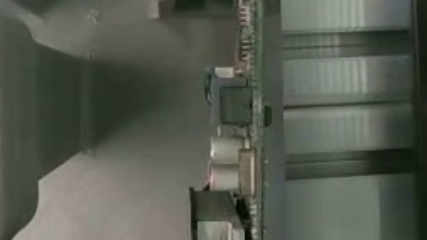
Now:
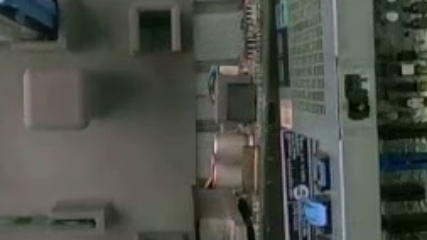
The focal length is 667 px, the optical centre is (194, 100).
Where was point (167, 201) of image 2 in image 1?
out of view
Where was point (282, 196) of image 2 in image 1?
out of view
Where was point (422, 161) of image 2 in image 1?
out of view
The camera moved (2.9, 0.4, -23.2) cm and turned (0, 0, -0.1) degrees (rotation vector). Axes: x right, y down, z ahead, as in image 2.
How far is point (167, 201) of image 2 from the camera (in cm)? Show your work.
Same point in image 1: out of view, so can't triangulate
Estimated depth ≈ 44.5 cm
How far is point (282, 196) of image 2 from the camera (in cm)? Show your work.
Same point in image 1: out of view, so can't triangulate
Estimated depth ≈ 43.7 cm
